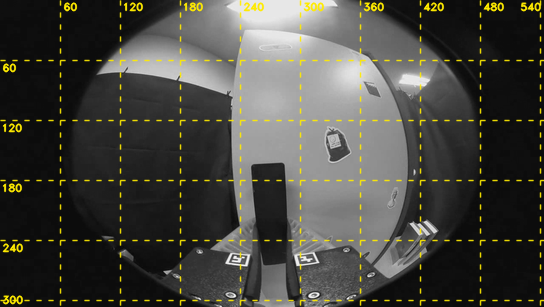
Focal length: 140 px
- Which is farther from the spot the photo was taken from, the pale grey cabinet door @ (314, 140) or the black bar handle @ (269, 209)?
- The pale grey cabinet door
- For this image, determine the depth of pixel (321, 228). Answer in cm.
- 15.4 centimeters
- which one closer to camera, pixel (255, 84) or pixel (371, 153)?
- Pixel (371, 153)
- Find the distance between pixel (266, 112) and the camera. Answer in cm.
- 19.1 centimeters
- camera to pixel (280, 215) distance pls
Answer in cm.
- 11.7 centimeters
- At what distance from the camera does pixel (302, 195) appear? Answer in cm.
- 16.6 centimeters
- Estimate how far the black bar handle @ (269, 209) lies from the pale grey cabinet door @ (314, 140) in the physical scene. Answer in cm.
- 11.2 centimeters
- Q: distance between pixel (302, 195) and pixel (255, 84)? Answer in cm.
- 21.7 centimeters
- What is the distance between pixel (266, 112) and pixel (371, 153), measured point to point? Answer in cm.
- 16.5 centimeters
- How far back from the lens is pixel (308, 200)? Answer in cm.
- 16.4 centimeters
